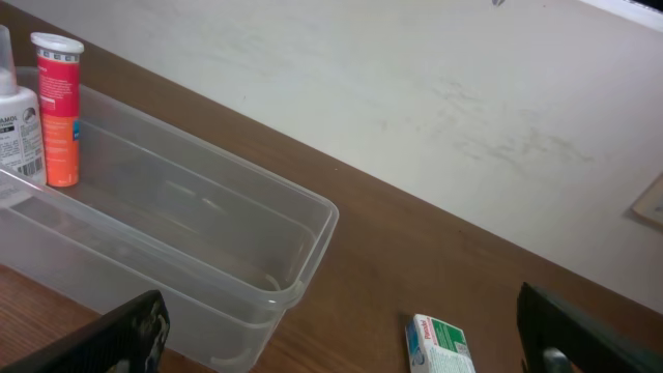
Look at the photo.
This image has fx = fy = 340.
Suppose the camera sits at the origin with axes x right, y down, z forward. Where, in centimeters, is the white bottle? -> (-25.2, -3.3, 27.4)
